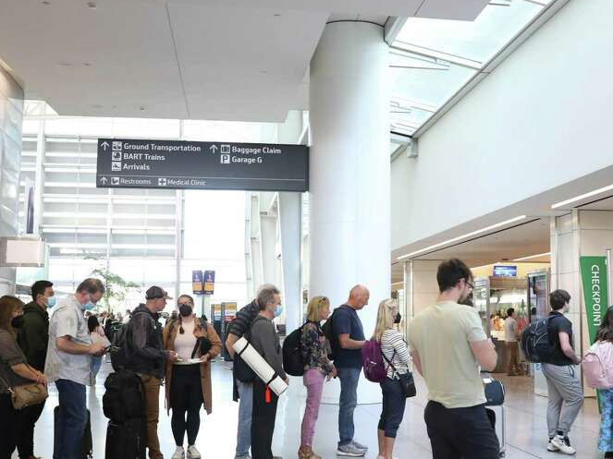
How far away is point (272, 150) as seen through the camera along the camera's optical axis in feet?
41.9

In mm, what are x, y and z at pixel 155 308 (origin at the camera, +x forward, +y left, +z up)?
(6644, 1267, -666)

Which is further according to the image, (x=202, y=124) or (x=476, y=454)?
(x=202, y=124)

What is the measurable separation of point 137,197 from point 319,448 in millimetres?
36928

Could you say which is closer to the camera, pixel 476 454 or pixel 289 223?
pixel 476 454

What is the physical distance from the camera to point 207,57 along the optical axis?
11794 millimetres

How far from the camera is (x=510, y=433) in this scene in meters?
8.85

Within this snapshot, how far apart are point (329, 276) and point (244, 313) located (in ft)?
16.1

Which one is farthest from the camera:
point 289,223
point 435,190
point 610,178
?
point 289,223

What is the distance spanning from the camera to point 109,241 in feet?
141

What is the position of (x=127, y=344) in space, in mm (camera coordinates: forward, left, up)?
(6463, 1465, -951)

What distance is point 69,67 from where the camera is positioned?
12.4 metres

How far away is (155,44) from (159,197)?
33067 millimetres

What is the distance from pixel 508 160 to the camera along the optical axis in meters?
13.0

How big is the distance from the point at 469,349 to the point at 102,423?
7.54 m

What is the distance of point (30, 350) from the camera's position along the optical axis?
20.6ft

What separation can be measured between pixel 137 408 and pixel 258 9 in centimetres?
565

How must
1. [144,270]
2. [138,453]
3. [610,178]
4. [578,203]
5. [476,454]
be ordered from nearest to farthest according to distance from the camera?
[476,454], [138,453], [610,178], [578,203], [144,270]

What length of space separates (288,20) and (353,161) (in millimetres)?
2482

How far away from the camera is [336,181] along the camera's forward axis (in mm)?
11801

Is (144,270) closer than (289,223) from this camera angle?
No

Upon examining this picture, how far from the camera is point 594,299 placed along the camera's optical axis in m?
12.4

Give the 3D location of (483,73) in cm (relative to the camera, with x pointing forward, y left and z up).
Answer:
(1398, -321, 283)
